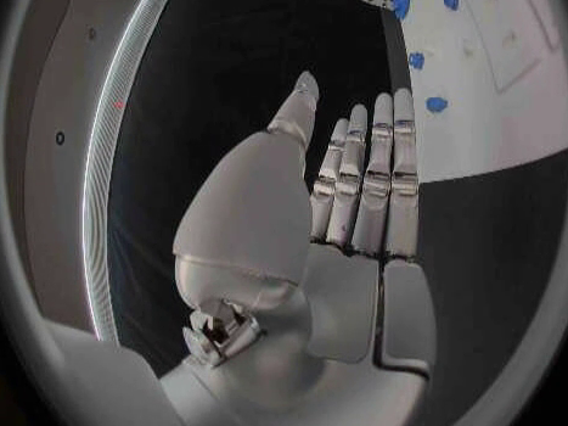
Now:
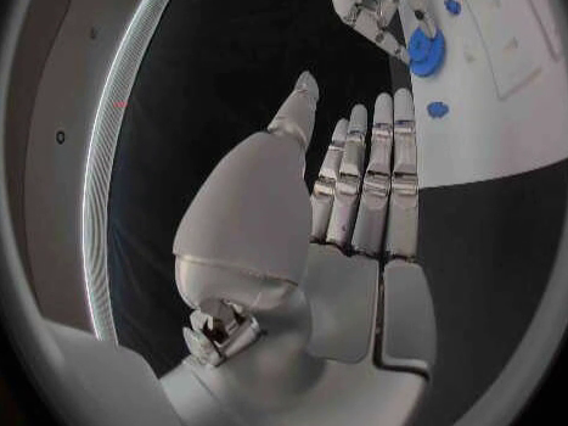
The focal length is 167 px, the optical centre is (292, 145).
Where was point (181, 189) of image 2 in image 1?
[181, 188]
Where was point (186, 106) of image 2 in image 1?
[186, 106]
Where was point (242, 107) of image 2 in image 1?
[242, 107]
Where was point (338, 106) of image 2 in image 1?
[338, 106]
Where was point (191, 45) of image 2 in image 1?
[191, 45]
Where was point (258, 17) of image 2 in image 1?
[257, 17]
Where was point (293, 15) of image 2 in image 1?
[293, 15]
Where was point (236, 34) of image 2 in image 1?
[236, 34]
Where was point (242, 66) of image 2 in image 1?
[242, 66]
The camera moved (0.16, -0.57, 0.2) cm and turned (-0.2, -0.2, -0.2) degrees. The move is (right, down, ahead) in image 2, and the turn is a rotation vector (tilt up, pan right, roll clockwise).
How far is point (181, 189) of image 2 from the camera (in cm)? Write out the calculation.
Match in image 1: (181, 188)
Lens distortion: too large to triangulate
Depth ~ 77.9 cm
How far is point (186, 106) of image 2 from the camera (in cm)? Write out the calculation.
Match in image 1: (186, 106)
Lens distortion: too large to triangulate
Depth ~ 88.1 cm
